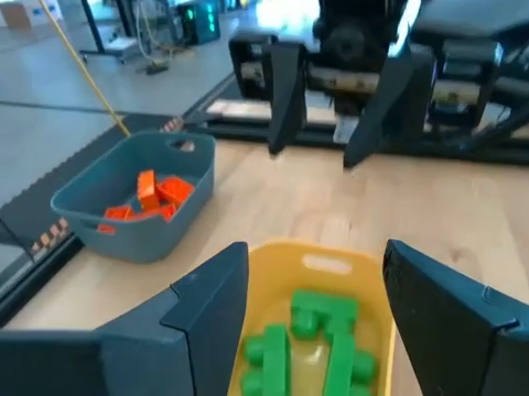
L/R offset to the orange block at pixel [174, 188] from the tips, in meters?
0.170 meters left or so.

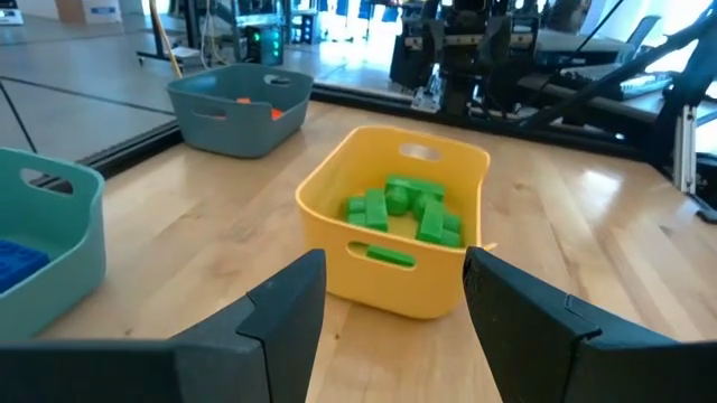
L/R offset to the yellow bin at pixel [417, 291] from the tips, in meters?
0.028 meters right or so.

